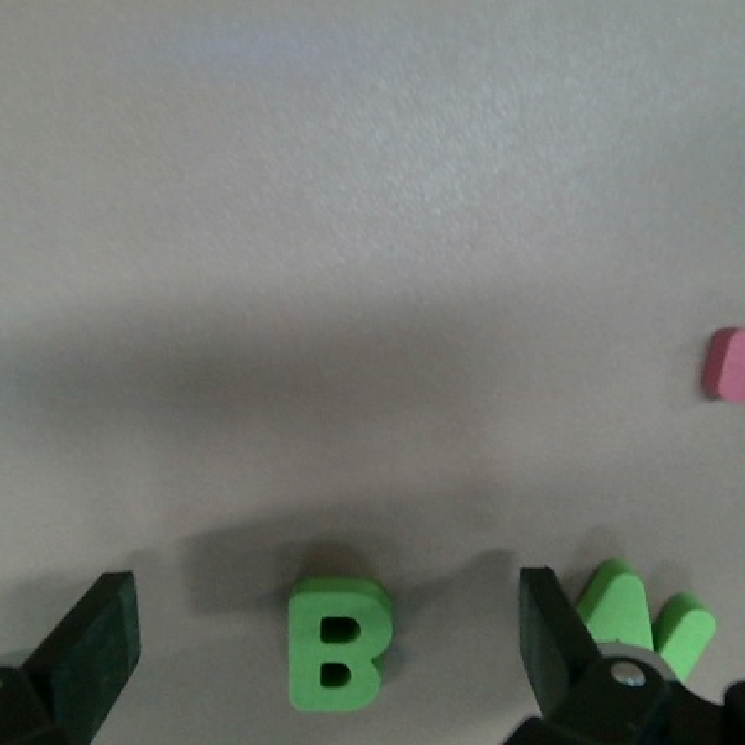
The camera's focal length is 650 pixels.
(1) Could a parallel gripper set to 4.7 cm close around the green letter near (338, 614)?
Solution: Yes.
